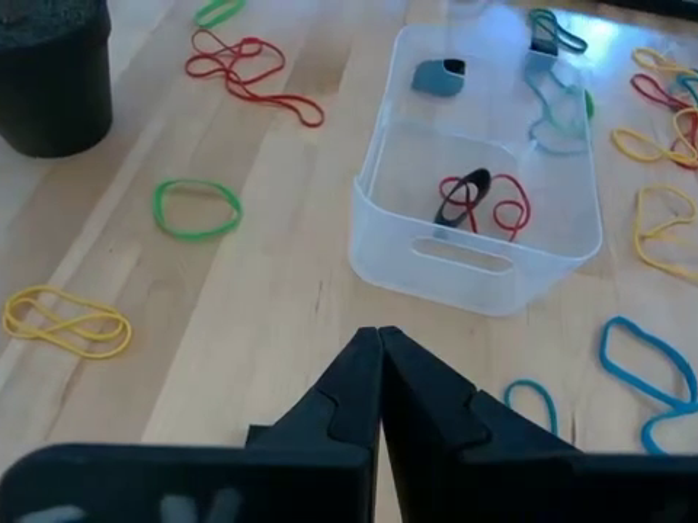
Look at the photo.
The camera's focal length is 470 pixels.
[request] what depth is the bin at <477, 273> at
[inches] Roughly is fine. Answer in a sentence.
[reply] The camera sees the bin at <477, 273> at a depth of 11 inches.
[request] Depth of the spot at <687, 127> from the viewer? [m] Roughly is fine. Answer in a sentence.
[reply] The z-distance from the camera to the spot at <687, 127> is 0.48 meters.
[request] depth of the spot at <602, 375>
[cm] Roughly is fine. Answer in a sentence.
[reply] The depth of the spot at <602, 375> is 31 centimeters.
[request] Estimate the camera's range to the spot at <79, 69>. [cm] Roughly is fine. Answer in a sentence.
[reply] The distance from the camera to the spot at <79, 69> is 29 centimeters.
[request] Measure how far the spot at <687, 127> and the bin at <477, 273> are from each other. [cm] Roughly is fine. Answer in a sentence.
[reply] The actual distance between the spot at <687, 127> and the bin at <477, 273> is close to 35 centimeters.
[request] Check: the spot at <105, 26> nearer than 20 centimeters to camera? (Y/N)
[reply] N
